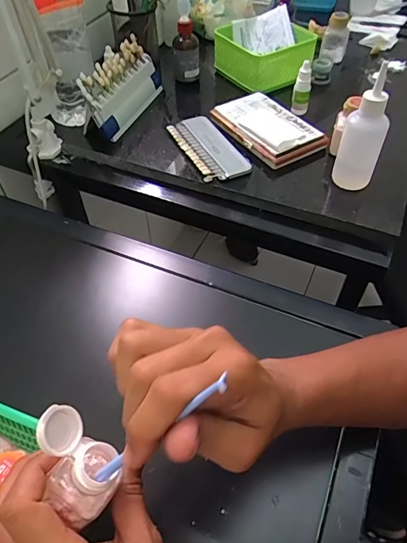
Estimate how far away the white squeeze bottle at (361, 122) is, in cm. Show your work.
Endpoints: (388, 61), (345, 190)
True size ~ 15.8 cm
Size in pixels = sqrt((388 - 345)**2 + (190 - 61)**2) = 136 px
Focal length ~ 420 px
Distance from the camera = focal length * true size / size in pixels = 420 * 15.8 / 136 = 48.8 cm
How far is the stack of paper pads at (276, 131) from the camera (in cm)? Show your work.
Endpoints: (210, 111), (328, 143)
True size ~ 17.3 cm
Size in pixels = sqrt((328 - 210)**2 + (143 - 111)**2) = 122 px
Distance from the camera = focal length * true size / size in pixels = 420 * 17.3 / 122 = 59.6 cm
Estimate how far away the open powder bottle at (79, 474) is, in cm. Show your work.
Endpoints: (36, 429), (109, 503)
True size ~ 6.5 cm
Size in pixels = sqrt((109 - 36)**2 + (503 - 429)**2) = 104 px
Distance from the camera = focal length * true size / size in pixels = 420 * 6.5 / 104 = 26.2 cm
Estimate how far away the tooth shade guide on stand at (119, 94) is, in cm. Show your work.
Endpoints: (152, 61), (84, 131)
True size ~ 14.6 cm
Size in pixels = sqrt((152 - 84)**2 + (131 - 61)**2) = 98 px
Distance from the camera = focal length * true size / size in pixels = 420 * 14.6 / 98 = 62.6 cm
